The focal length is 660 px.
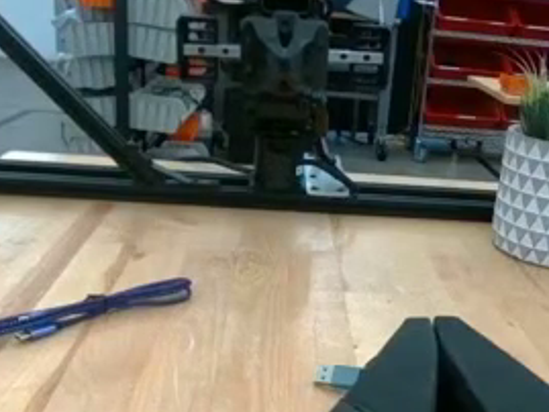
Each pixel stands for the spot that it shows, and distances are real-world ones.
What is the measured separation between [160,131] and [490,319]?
102.84 inches

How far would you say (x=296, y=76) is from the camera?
55.1cm

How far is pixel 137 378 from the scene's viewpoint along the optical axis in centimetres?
42.4

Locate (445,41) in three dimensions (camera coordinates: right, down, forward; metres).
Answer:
(1.103, -1.051, 4.156)

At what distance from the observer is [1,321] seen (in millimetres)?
467

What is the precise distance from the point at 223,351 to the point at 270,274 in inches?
5.42

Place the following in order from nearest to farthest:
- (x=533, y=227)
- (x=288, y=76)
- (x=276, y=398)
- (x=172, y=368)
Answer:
1. (x=276, y=398)
2. (x=172, y=368)
3. (x=288, y=76)
4. (x=533, y=227)

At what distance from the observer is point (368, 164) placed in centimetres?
366.8

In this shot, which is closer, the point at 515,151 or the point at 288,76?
the point at 288,76

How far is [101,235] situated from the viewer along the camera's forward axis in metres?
0.657

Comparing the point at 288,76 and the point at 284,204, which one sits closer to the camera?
the point at 288,76

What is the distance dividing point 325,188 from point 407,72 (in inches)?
144.53

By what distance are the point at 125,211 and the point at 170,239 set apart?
96 millimetres

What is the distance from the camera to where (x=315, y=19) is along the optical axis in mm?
598

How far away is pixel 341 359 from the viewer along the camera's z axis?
0.452 metres

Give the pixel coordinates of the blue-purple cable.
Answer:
(90, 309)

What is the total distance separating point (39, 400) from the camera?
398mm

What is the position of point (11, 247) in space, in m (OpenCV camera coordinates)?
(-0.229, 0.038, 0.614)
